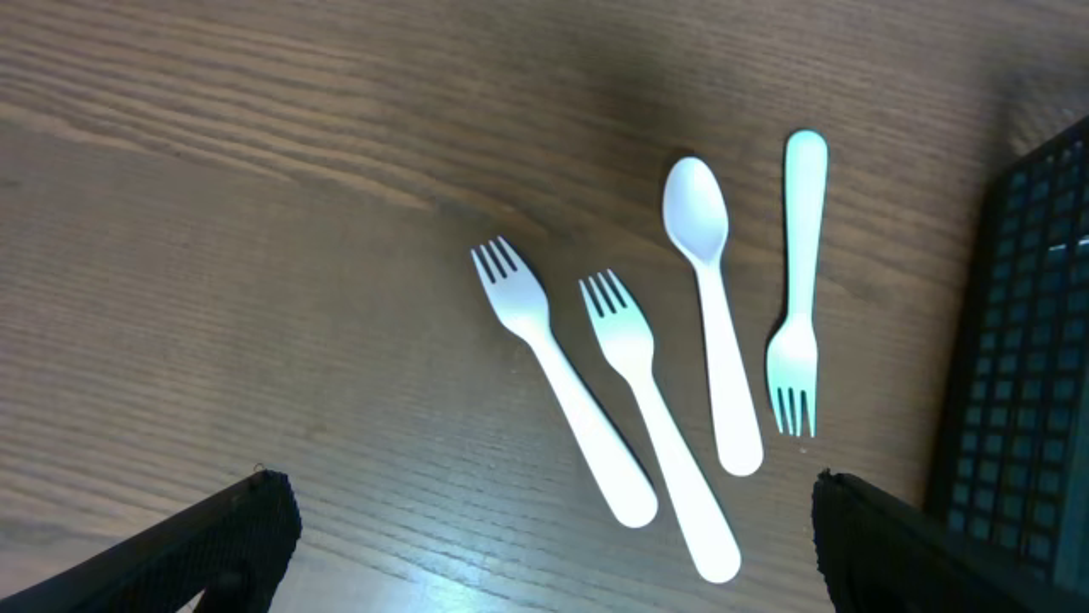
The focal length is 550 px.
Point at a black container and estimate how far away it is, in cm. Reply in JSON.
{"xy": [1008, 496], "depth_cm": 22.5}
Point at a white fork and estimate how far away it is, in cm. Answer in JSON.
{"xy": [792, 348], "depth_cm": 27.9}
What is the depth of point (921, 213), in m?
0.296
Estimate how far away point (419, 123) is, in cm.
29.7
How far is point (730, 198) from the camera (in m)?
0.295
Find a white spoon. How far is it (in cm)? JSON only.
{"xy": [693, 205], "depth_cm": 28.6}
